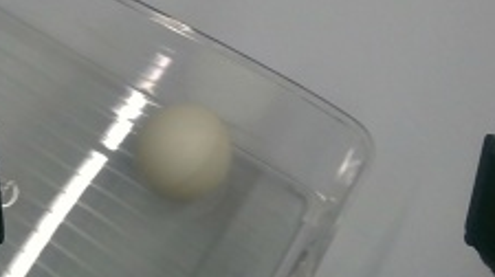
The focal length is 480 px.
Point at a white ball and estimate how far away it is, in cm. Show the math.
Position in the image: (183, 152)
Opposite edges: (151, 118), (218, 185)
Apparent size = sqrt((218 - 151)**2 + (185 - 118)**2) = 95 px
Physical size ~ 3.8 cm
Depth = focal length * physical size / apparent size = 480 * 3.8 / 95 = 19.2 cm
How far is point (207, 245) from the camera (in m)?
0.214
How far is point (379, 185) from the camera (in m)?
0.222
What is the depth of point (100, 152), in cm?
23.2
